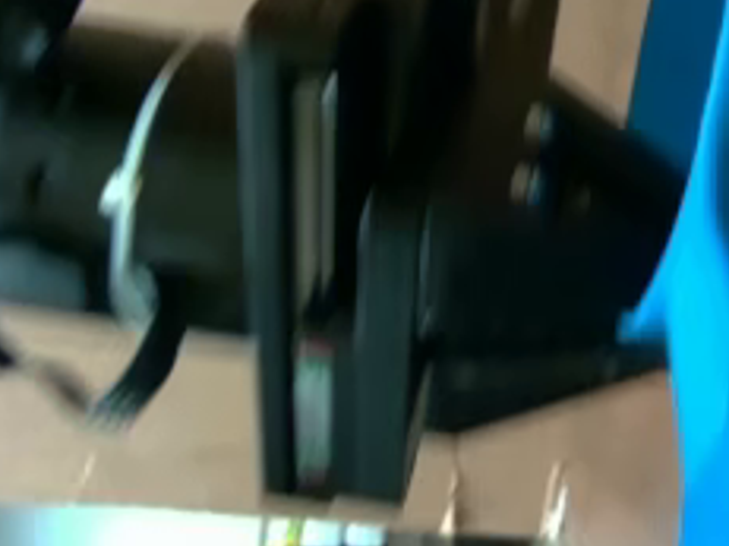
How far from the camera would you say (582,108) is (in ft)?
0.593

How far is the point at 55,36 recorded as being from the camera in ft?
0.594

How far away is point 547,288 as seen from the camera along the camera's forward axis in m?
0.158

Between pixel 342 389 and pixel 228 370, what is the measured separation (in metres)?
0.816

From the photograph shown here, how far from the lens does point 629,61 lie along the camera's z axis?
0.881m

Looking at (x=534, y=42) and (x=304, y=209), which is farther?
(x=534, y=42)

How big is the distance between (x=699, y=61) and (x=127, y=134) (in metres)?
0.105

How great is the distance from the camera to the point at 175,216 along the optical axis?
16.8 cm

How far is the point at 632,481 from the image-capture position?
0.774m

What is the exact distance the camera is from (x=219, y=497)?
3.261 ft

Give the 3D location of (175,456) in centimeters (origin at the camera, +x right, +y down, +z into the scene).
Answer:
(-16.9, 17.0, 98.5)

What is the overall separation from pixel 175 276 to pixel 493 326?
5.2 cm

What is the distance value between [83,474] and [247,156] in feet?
2.903

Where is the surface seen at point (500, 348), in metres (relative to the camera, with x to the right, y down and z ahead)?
(0.023, 0.012, 0.167)

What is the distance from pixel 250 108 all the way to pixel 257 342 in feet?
0.139

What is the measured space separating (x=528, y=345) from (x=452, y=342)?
0.041 ft

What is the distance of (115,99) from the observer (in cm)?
17.4

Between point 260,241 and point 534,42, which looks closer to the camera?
point 260,241

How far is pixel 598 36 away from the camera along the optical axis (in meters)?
0.972

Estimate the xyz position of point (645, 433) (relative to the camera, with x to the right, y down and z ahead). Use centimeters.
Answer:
(21.4, 12.3, 75.5)
